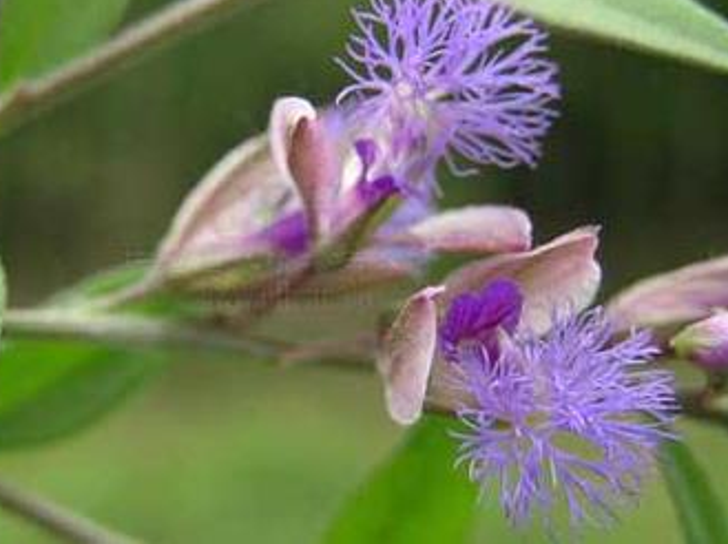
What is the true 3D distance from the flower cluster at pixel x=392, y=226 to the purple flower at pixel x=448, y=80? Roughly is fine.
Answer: 5 millimetres
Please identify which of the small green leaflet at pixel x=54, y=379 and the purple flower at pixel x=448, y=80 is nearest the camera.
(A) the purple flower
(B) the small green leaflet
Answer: (A)
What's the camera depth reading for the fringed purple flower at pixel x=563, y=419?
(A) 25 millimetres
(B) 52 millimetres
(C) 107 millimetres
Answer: (C)
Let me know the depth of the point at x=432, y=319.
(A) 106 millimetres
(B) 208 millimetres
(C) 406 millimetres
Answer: (A)
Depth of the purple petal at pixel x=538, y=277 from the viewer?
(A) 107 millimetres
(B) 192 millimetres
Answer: (A)
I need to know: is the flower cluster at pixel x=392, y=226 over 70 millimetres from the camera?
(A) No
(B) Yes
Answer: (B)
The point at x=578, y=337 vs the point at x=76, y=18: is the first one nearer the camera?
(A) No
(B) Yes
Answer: (B)
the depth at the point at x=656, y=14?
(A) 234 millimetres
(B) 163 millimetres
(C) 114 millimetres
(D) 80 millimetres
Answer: (C)
